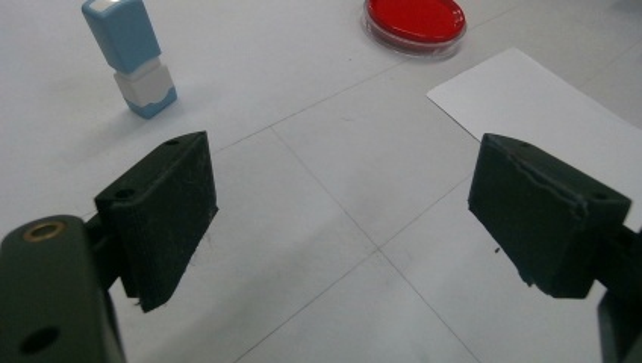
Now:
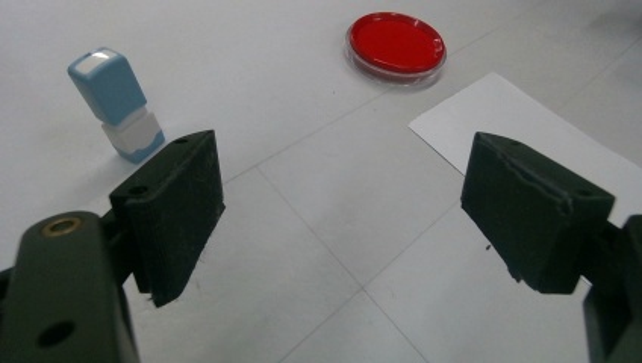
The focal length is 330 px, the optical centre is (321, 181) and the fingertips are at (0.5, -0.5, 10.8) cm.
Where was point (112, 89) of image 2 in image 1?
[126, 33]
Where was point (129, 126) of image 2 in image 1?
[142, 76]
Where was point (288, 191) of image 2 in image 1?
[303, 152]
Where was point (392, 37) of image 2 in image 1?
[412, 6]
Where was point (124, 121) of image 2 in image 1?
[138, 71]
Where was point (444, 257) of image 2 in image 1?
[463, 223]
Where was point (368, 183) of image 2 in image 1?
[385, 148]
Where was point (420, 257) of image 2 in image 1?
[438, 222]
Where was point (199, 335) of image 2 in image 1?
[210, 286]
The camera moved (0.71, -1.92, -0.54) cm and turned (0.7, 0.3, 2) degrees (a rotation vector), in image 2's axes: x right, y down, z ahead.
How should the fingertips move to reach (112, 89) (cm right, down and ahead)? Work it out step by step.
In image 1: (126, 33)
Lens distortion: small
Without the rotation = (126, 33) rotated by (-0.7, -0.3, -2) degrees = (120, 44)
Parallax in y = 44 - 89 = -45 px
Pixels from centre = 44 - 181 = -137 px
Depth = (focal length * move down - pixels from centre * move ahead) / parallax = (330 * (-1.92) - (-137) * (-0.54)) / (-45) = (-633.6 - 73.98) / (-45) = -707.58 / (-45) = 15.7 cm
Right of the camera ~ -10.1 cm
Down from the camera ~ -4.4 cm
Offset = (right, down, depth) - fingertips = (-10.1, -4.4, 15.7) - (0.5, -0.5, 10.8) = (-10.6, -3.9, 4.9) cm
Between the fingers? no
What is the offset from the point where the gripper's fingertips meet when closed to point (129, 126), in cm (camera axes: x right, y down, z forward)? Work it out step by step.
In image 1: (142, 76)
Lens distortion: small
Without the rotation = (142, 76) rotated by (-0.7, -0.3, -2) degrees = (137, 86)
Parallax in y = 86 - 126 = -40 px
Pixels from centre = 86 - 181 = -95 px
Depth = (focal length * move down - pixels from centre * move ahead) / parallax = (330 * (-1.92) - (-95) * (-0.54)) / (-40) = (-633.6 - 51.3) / (-40) = -684.9 / (-40) = 17.1 cm
Right of the camera = (x - centre x) * depth / focal length = (129 - 321) * 17.1 / 330 = -9.9 cm
Down from the camera = (y - centre y) * depth / focal length = (126 - 181) * 17.1 / 330 = -2.9 cm
Offset = (right, down, depth) - fingertips = (-9.9, -2.9, 17.1) - (0.5, -0.5, 10.8) = (-10.4, -2.4, 6.3) cm
Between the fingers? no
